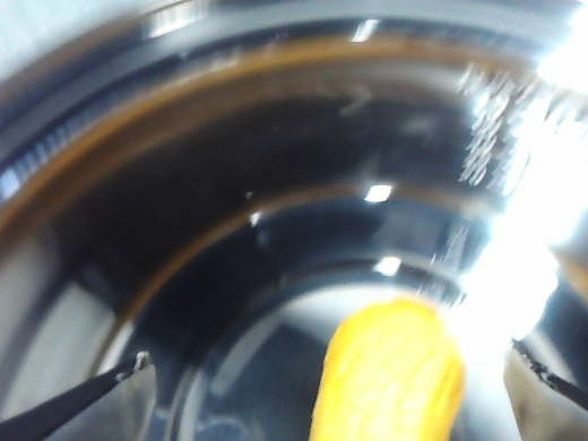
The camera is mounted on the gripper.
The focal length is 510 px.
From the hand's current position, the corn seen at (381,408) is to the right.
